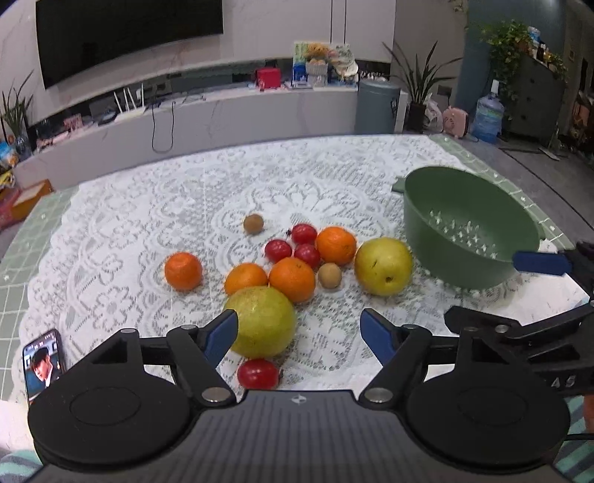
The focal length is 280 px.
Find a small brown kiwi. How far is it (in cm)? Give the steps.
Position in the image: (329, 274)
Endpoints: (329, 263), (329, 288)
Apparent size = 288 − 263 = 25 px
Physical size ≈ 2.7 cm
Depth = focal length × physical size ÷ apparent size = 280 × 2.7 ÷ 25 = 30.2 cm
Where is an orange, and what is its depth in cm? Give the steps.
Position in the image: (291, 275)
Endpoints: (274, 264), (313, 292)
Apparent size = √((313 − 274)² + (292 − 264)²) = 48 px
Physical size ≈ 4.8 cm
Depth = focal length × physical size ÷ apparent size = 280 × 4.8 ÷ 48 = 28.0 cm
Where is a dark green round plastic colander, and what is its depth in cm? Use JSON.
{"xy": [464, 227], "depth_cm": 38.0}
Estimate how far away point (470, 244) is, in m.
0.358
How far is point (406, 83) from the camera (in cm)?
168.6
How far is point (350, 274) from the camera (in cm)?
32.0
